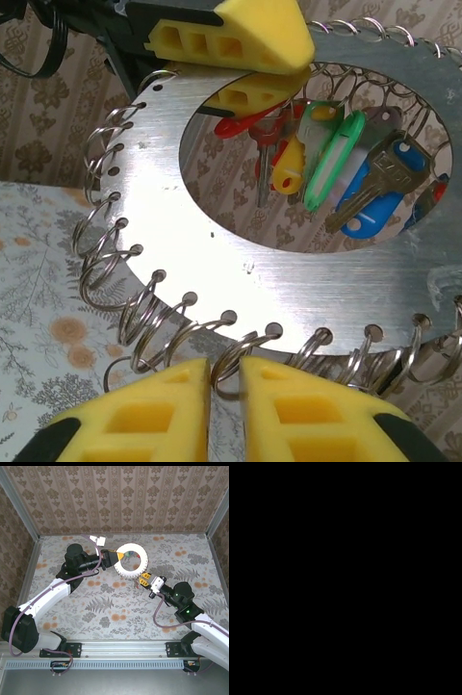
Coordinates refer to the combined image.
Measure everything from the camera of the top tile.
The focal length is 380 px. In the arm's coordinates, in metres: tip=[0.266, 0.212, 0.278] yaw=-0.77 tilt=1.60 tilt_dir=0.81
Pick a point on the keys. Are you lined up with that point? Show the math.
Keys: pixel (389, 166)
Spot straight below the gripper: (225, 373)
Offset right in the image ≈ 0.049 m
Offset up in the image ≈ 0.079 m
Image right, in the arm's axes = (cos(yaw), sin(yaw)) = (cos(-0.77), sin(-0.77)) = (0.718, -0.696)
Image up, in the arm's axes = (-sin(yaw), cos(yaw)) = (0.696, 0.718)
Move = offset right × image right + offset up × image up = 0.049 × (0.718, -0.696) + 0.079 × (0.696, 0.718) = (0.090, 0.023) m
Target = tip + move = (0.266, 0.212) + (0.090, 0.023) = (0.356, 0.235) m
Length of the move = √(0.090² + 0.023²) = 0.093 m
Lined up (within 0.02 m)? 0.093 ≥ 0.02, so no
